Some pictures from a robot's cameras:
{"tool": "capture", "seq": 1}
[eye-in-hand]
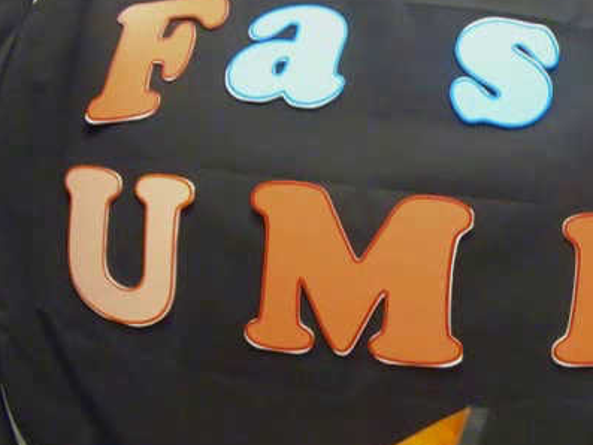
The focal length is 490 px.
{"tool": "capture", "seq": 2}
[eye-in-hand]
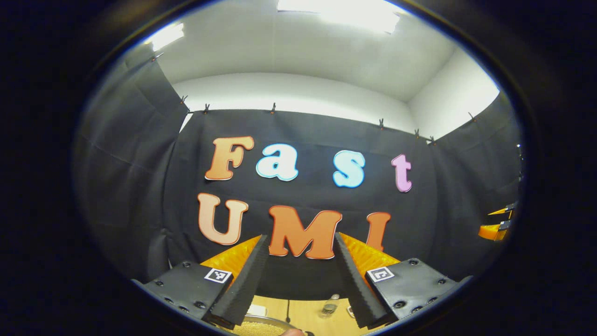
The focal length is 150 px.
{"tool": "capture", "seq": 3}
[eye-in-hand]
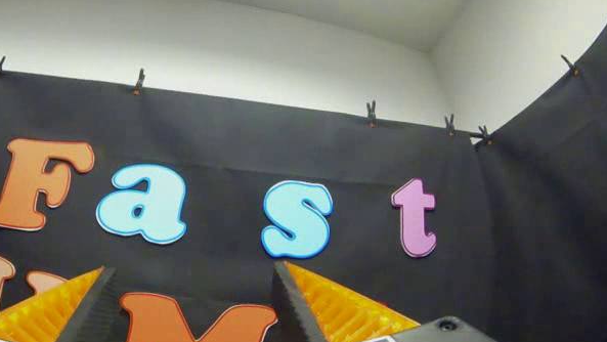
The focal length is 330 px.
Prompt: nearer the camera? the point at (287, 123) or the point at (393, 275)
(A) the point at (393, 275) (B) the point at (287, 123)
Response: A

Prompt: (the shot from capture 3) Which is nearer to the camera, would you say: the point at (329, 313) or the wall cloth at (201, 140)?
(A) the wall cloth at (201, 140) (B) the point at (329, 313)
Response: B

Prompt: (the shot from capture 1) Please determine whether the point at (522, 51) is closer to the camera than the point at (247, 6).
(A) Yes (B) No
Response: A

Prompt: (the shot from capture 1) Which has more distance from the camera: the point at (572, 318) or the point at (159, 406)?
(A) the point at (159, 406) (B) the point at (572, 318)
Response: A

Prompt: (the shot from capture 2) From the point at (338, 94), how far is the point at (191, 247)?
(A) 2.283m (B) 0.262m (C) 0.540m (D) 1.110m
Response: A

